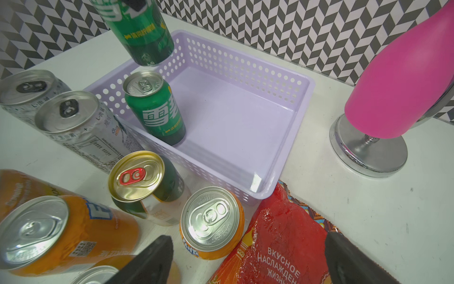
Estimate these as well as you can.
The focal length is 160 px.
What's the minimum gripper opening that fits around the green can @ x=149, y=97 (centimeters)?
6 centimeters.
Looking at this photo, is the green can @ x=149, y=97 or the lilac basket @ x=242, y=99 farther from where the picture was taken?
The lilac basket.
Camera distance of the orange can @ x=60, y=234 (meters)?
0.13 meters.
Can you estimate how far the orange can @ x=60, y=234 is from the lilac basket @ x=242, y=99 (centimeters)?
34 centimeters.
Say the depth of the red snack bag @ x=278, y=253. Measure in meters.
0.20 meters.
